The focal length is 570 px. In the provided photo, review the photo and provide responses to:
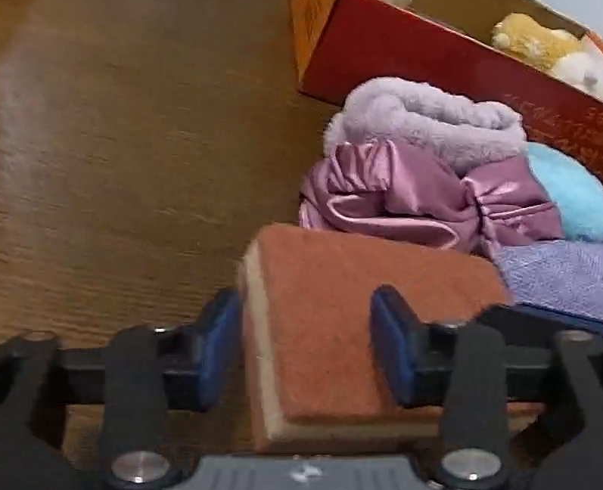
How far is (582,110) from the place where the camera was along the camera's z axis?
326mm

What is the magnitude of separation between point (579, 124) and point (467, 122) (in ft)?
0.420

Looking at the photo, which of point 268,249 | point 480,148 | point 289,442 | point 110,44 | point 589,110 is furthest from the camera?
point 589,110

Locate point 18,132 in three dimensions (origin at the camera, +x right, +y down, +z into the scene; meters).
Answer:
(-0.117, -0.043, 0.209)

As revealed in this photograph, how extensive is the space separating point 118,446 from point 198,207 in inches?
6.39

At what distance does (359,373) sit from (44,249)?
11.2 centimetres

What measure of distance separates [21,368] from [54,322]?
3.35 inches

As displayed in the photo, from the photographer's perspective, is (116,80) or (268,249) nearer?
(268,249)

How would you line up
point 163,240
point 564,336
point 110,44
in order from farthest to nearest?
point 110,44
point 163,240
point 564,336

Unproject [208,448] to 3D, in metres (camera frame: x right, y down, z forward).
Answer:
(-0.027, 0.060, 0.156)

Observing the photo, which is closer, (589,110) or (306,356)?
(306,356)

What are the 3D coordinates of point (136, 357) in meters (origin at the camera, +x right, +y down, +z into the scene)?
(-0.028, 0.020, 0.093)

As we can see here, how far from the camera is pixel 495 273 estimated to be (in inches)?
8.11

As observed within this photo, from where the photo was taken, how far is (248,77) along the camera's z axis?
1.011 ft

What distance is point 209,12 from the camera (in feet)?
1.128

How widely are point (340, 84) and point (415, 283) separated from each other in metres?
0.166

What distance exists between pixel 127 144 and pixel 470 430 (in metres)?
0.199

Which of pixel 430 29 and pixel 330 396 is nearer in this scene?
pixel 330 396

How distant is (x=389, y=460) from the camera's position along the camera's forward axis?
0.065 metres

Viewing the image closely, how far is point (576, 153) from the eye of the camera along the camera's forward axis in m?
0.355

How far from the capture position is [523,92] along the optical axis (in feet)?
1.030

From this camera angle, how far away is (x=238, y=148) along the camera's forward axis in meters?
0.260

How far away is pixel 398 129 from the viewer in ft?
0.765
